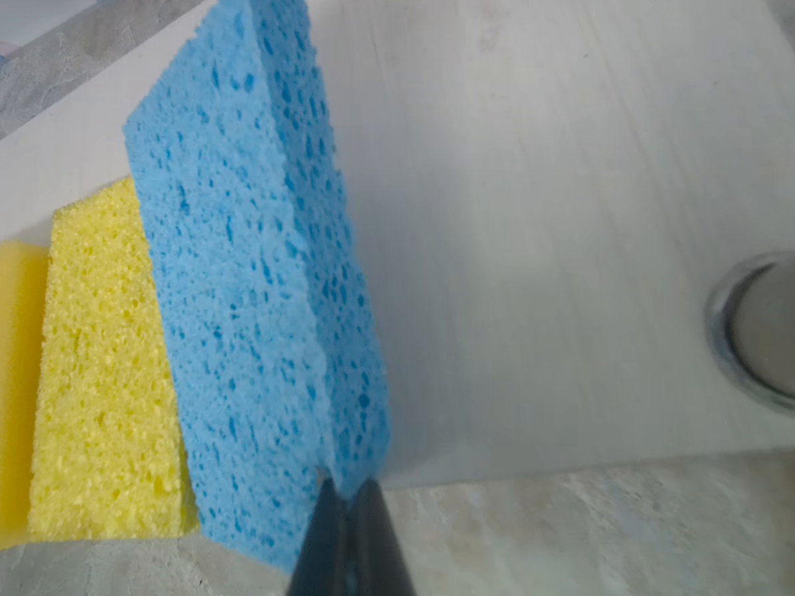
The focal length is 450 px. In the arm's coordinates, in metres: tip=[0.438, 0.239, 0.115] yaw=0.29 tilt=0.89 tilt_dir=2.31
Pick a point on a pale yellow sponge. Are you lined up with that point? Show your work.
Pale yellow sponge: at (109, 486)
Going straight down, the gripper lands at: (401, 482)
Error right in the picture ≈ -0.098 m
Error up in the picture ≈ -0.005 m
Picture right, in the arm's axes = (cos(yaw), sin(yaw)) = (cos(0.29), sin(0.29)) = (0.958, 0.286)
Picture up, in the arm's axes = (-sin(yaw), cos(yaw)) = (-0.286, 0.958)
Move = error right · picture right + error up · picture up = -0.098 · (0.958, 0.286) + (-0.005) · (-0.286, 0.958) = (-0.092, -0.033) m
New position = tip + move = (0.438, 0.239) + (-0.092, -0.033) = (0.346, 0.206) m
Distance to move = √((-0.092)² + (-0.033)²) = 0.098 m
Lined up (within 0.02 m)? 0.098 ≥ 0.02, so no
